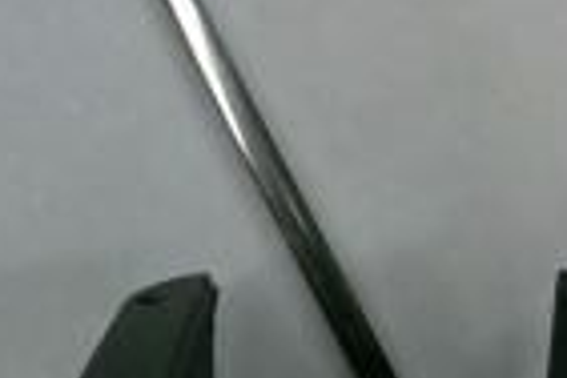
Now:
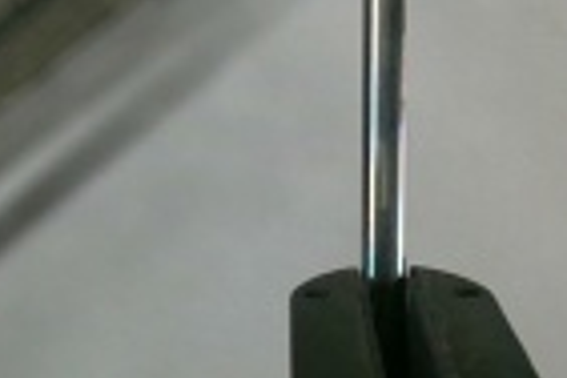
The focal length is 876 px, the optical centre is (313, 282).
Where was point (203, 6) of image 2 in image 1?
out of view
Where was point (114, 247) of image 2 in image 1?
out of view
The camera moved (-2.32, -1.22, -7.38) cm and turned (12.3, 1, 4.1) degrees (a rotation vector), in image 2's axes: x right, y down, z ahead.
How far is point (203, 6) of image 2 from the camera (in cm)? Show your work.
Match in image 1: out of view, so can't triangulate
Depth ≈ 20.3 cm
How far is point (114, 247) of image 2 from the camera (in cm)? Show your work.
Match in image 1: out of view, so can't triangulate
Depth ≈ 19.1 cm
